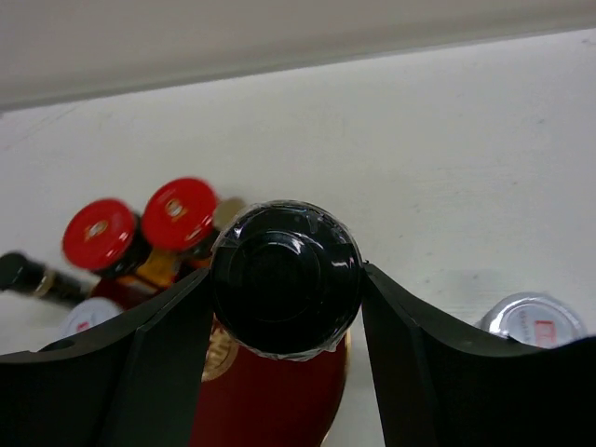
What's the 3D distance the spot at <572, 165> to the upright black-capped bottle at <279, 265> in centimeters? Answer in JSON.
=> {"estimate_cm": 40.3}
What's the 3D distance the spot at <169, 327> to the spot at <447, 112> in centimeters? Answer in JSON.
=> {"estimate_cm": 44.9}
What's the 3D distance the spot at <248, 55> to the spot at <6, 88> in centimeters? Answer in JSON.
=> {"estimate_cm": 47.0}
What's the 3D distance the spot at <6, 315> to the spot at <318, 280> in centimeters? Answer in JSON.
=> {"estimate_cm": 51.3}
What's the range from the camera to the spot at <572, 165> in centimeters? Answer in JSON.
=> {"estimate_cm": 38.7}
Tell me the distance from the viewpoint to the spot at <169, 327>. Report lengths in centimeters. Answer in JSON.
=> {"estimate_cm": 9.6}
Of the spot at <248, 55> and the upright black-capped bottle at <279, 265>, which is a longer way from the camera? Answer in JSON.
=> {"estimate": "spot at <248, 55>"}
